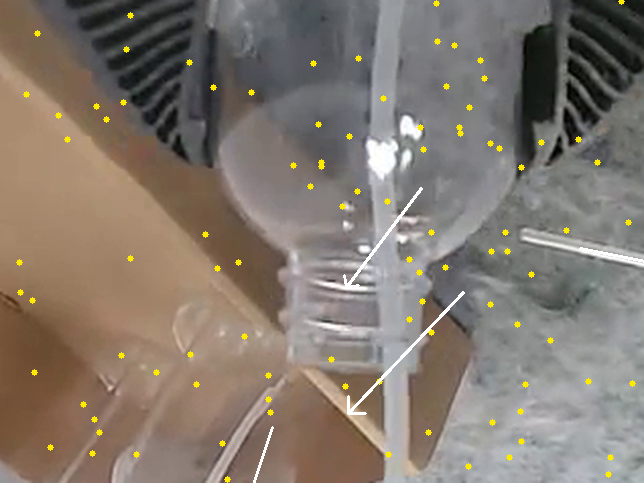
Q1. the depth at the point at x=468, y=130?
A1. approx. 11.9 cm

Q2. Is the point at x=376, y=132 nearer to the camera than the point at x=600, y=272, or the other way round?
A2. the point at x=376, y=132

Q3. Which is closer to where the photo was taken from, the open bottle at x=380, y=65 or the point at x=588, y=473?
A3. the open bottle at x=380, y=65

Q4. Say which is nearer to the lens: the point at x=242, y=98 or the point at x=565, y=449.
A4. the point at x=242, y=98

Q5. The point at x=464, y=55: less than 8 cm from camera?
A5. no

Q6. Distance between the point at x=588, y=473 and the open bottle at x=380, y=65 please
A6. approx. 19.5 cm

